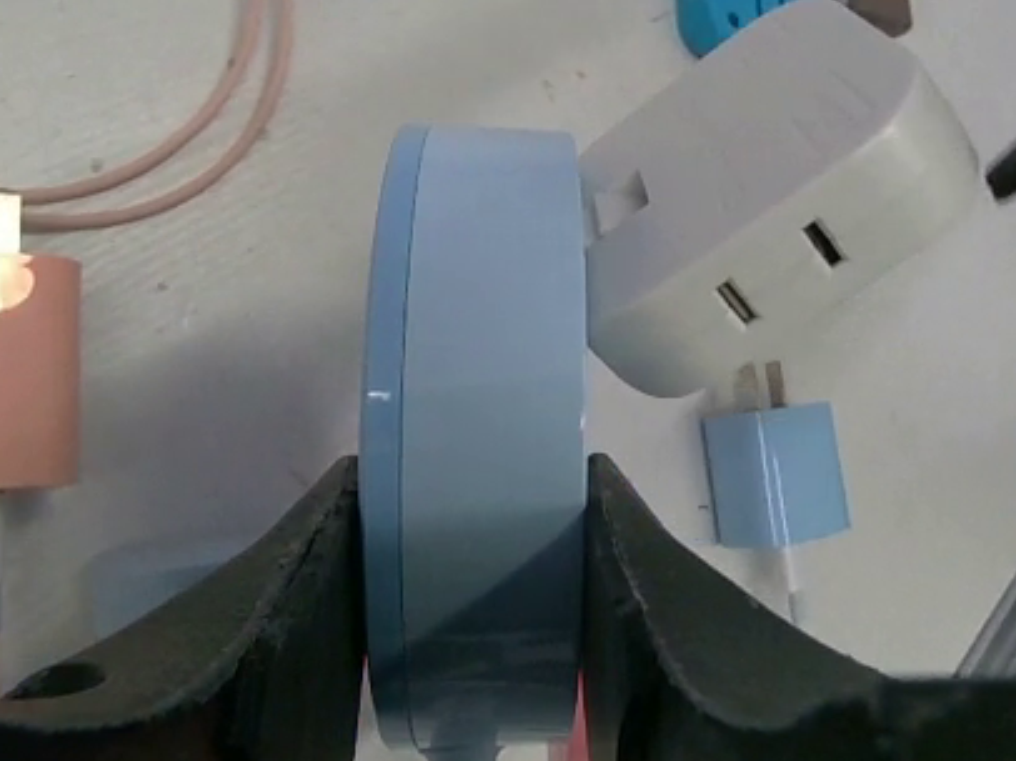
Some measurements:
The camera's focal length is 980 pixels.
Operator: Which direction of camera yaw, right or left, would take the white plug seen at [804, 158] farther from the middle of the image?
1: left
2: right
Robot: 1
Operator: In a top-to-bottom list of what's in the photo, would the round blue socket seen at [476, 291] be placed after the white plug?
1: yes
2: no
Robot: 1
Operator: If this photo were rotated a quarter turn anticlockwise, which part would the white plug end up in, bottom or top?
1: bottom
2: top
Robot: 2
